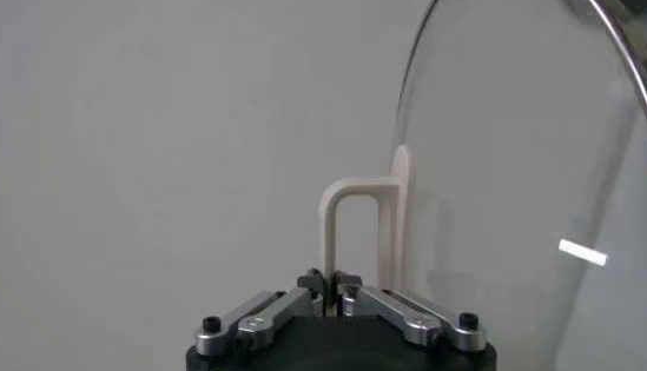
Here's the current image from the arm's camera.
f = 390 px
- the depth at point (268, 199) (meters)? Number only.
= 0.560
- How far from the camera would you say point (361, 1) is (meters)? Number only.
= 0.489
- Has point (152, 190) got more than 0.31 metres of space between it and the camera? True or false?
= True.
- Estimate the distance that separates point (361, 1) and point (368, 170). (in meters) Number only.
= 0.216
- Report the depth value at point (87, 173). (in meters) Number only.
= 0.567
